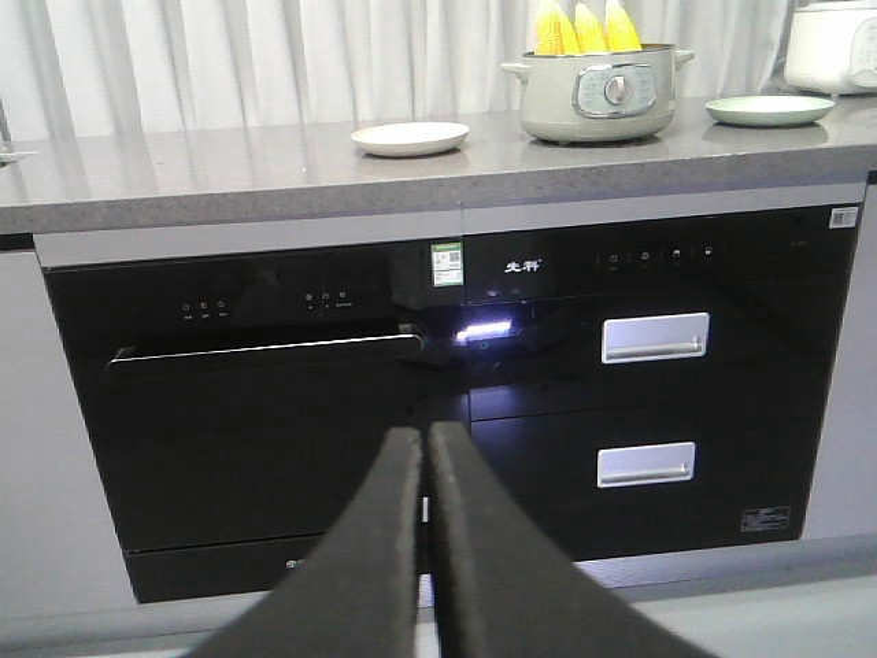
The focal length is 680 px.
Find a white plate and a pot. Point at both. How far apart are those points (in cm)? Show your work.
White plate: pixel (425, 144), depth ≈ 104.0 cm
Pot: pixel (595, 96), depth ≈ 99.5 cm
Offset in the image plane ≈ 25.4 cm
Depth offset = 104.0 - 99.5 = 4.5 cm
Total distance = sqrt(offset in the image plane^2 + depth offset^2) = sqrt(25.4^2 + 4.5^2) = 25.8 cm
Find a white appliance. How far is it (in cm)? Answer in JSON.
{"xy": [832, 37], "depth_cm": 133.5}
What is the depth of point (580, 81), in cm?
99.7
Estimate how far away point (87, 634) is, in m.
1.204
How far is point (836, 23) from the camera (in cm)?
132.3
